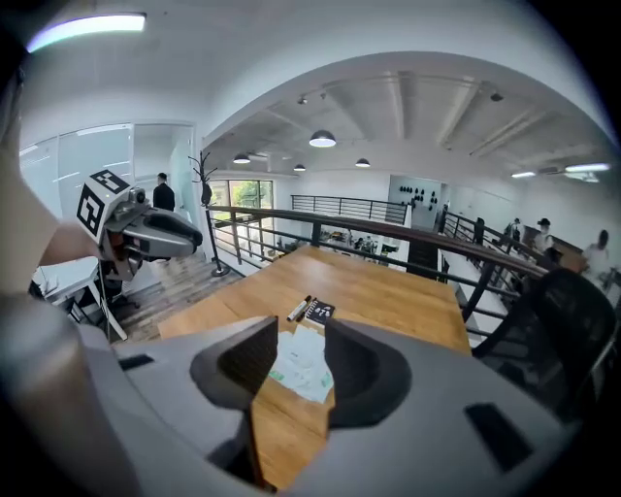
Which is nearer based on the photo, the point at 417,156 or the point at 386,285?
the point at 386,285

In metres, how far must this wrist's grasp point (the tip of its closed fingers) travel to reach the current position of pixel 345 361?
0.049

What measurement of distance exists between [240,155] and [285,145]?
77.42 inches

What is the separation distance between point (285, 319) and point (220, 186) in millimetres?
6075

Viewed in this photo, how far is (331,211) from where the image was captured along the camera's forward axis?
6.485 metres

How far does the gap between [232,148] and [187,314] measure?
5.467 m

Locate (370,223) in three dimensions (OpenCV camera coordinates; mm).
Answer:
(455, -164, 954)

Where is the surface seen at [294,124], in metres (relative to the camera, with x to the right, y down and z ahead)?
(-0.302, -3.763, 3.701)

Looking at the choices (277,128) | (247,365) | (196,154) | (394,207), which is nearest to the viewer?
(247,365)

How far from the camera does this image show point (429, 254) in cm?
349.7

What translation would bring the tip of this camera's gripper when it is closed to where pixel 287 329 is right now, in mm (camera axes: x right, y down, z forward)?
(-49, 222, 343)

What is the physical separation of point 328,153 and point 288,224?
11.220ft

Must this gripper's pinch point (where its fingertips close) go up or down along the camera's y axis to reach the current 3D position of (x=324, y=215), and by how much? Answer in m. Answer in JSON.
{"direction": "up", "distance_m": 0.305}

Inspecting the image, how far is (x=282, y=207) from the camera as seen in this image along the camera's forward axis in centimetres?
700.2

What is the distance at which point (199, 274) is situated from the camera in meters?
2.079

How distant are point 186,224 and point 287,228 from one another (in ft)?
19.939

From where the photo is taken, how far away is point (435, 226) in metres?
4.747

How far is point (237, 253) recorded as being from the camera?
219.7 cm

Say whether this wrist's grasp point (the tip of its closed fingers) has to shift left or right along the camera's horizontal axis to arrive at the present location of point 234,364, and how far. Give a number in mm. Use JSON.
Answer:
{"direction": "left", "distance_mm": 25}

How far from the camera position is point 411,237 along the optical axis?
0.796 m

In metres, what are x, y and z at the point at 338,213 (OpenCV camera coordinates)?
(1.512, -1.544, 6.365)

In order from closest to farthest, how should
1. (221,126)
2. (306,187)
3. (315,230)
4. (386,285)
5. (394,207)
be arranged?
(386,285) < (315,230) < (221,126) < (394,207) < (306,187)

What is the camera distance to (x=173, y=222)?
0.636 ft

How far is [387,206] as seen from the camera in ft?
17.596

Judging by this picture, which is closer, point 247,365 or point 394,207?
point 247,365

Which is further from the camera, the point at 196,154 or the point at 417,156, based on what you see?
the point at 417,156

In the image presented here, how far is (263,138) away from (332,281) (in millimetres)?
5718
